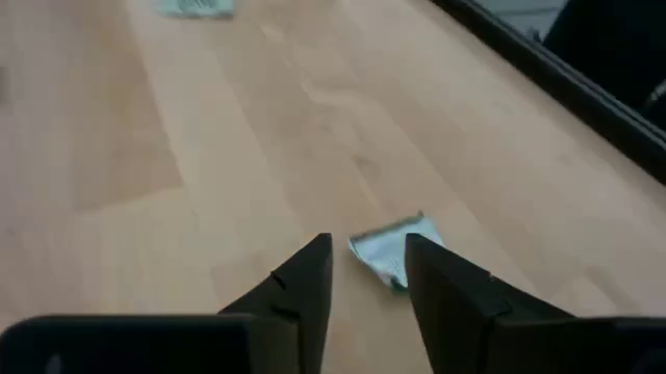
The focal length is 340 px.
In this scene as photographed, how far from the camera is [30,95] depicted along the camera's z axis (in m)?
0.196

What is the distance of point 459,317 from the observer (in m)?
0.069

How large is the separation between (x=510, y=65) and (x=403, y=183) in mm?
202

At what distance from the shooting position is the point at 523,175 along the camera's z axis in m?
0.224

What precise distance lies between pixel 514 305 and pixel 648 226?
0.737 ft

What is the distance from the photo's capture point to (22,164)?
0.167 metres

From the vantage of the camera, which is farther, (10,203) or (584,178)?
(584,178)

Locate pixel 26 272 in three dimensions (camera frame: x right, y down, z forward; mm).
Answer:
(-126, 34, 137)

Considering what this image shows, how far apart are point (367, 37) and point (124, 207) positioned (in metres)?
0.243

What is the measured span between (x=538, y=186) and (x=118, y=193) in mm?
247

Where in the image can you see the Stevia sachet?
(395,247)

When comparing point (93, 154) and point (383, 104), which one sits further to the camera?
point (383, 104)

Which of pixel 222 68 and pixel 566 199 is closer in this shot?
pixel 566 199

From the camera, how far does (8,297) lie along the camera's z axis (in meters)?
0.130

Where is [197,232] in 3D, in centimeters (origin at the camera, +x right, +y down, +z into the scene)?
(-6.5, 2.0, 16.1)

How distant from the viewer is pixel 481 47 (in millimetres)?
328

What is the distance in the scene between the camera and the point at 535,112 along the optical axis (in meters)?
0.272

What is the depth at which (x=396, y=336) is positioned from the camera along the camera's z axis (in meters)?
0.146
